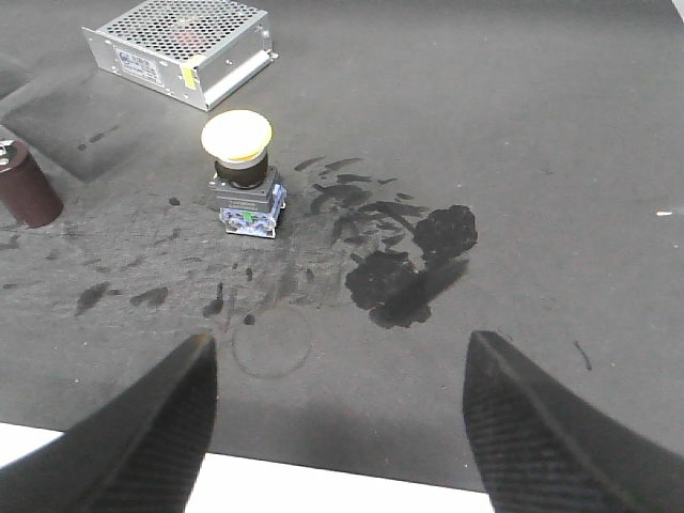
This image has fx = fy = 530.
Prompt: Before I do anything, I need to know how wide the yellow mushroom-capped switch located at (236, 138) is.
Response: 3.7 cm

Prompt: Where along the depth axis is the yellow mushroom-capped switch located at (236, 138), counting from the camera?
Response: 29.3 cm

